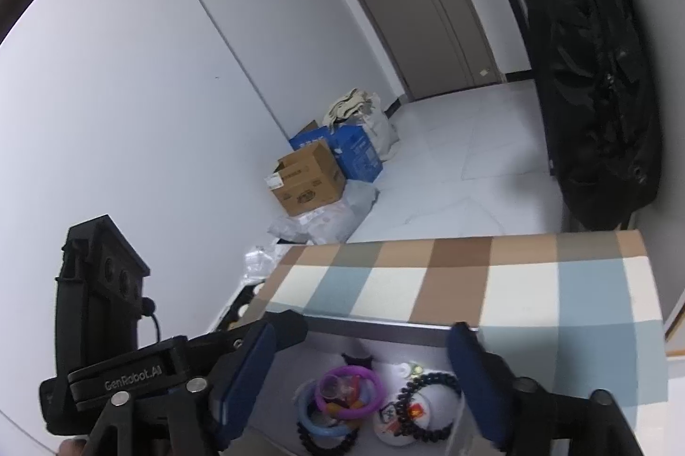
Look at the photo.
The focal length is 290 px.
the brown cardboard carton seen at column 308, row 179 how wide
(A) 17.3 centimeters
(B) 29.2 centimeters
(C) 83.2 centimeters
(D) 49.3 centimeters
B
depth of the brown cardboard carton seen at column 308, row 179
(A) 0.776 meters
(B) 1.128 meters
B
